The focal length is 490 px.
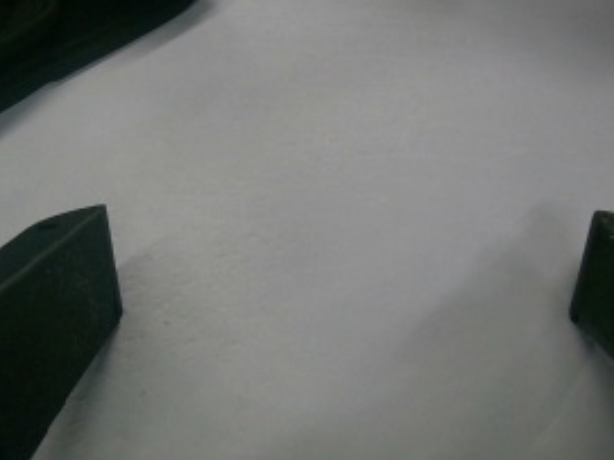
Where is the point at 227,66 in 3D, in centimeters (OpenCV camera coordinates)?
(-2.0, -4.1, 12.5)

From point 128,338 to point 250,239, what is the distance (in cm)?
3.1

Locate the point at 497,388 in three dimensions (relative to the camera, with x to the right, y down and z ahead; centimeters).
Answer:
(3.6, 3.0, 9.1)

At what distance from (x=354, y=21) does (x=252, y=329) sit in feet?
0.29

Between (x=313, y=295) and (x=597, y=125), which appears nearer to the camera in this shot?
(x=313, y=295)

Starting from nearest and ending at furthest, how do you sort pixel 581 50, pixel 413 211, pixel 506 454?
pixel 506 454 < pixel 413 211 < pixel 581 50

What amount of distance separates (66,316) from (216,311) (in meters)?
0.03

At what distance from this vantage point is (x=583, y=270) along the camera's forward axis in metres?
0.09

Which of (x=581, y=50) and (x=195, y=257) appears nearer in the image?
(x=195, y=257)

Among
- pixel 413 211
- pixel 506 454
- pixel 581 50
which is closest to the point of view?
pixel 506 454

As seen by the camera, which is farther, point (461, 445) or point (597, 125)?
point (597, 125)

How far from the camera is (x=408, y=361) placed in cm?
9.3

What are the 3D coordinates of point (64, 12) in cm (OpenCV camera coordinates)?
(-5.7, -5.1, 11.7)

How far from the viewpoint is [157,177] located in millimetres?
111

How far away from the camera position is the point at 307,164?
113 mm

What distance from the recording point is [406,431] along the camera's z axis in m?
0.09

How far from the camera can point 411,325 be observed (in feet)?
0.32

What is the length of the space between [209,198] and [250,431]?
0.05 meters

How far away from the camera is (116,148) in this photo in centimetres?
11.4

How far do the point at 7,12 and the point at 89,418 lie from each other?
0.299ft

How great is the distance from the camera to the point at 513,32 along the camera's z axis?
133mm

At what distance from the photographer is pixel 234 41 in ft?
0.42
